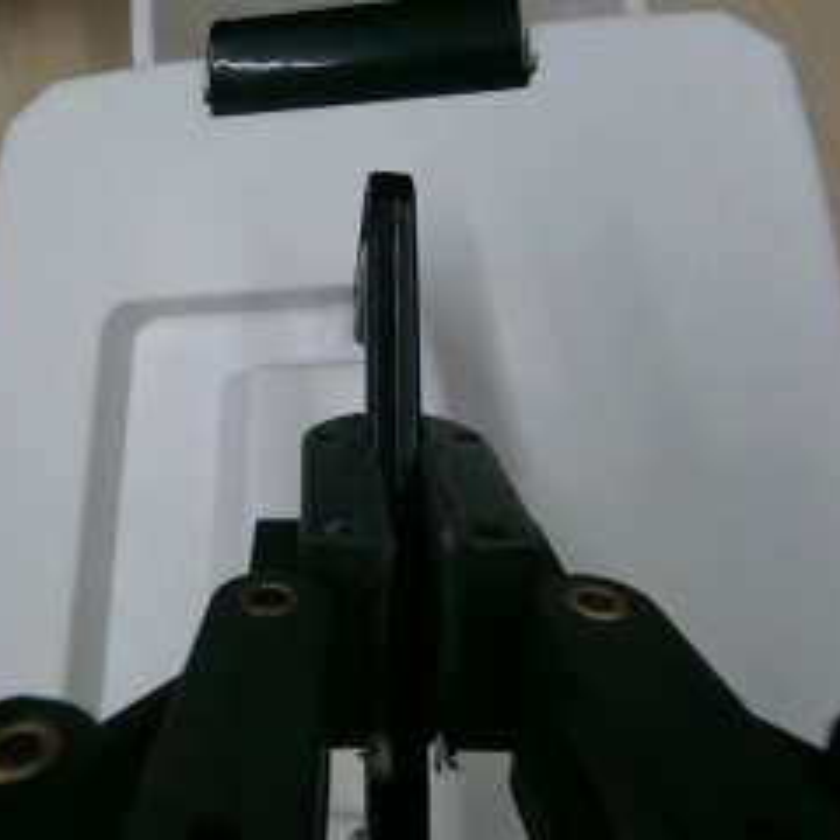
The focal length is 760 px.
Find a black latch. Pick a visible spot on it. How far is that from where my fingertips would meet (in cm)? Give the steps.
Where the fingertips would meet: pixel (370, 464), depth ~ 11.2 cm
Black latch: pixel (386, 50), depth ~ 15.1 cm
Ahead = object depth - fingertip depth = 15.1 - 11.2 = 3.9 cm
Right of the fingertips ~ 0.6 cm
Down from the fingertips ~ -8.0 cm
Straight-line distance = sqrt(ahead**2 + right**2 + down**2) = sqrt(3.9**2 + 0.6**2 + (-8.0)**2) = 8.9 cm
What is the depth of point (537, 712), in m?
0.069
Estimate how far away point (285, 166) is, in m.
0.158
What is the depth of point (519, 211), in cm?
13.9
